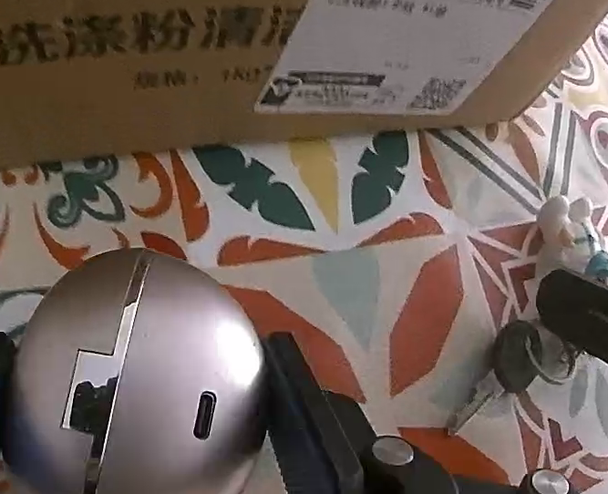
Please report how much more distance separates the camera from the point at (x=455, y=343) than from the point at (x=171, y=351). Measure in millimeters. A rough figure will do.
The front-to-back separation from the point at (x=171, y=351) back to the point at (x=455, y=343) is 75 millimeters.

what is distance of the point at (x=529, y=433) to the camera
Measure in millimeters. A rough figure will do.
The point at (x=529, y=433) is at a depth of 169 millimeters.

Between the point at (x=222, y=205) and the point at (x=186, y=4), which is nearer the lens?
Between the point at (x=186, y=4) and the point at (x=222, y=205), the one more in the foreground is the point at (x=186, y=4).

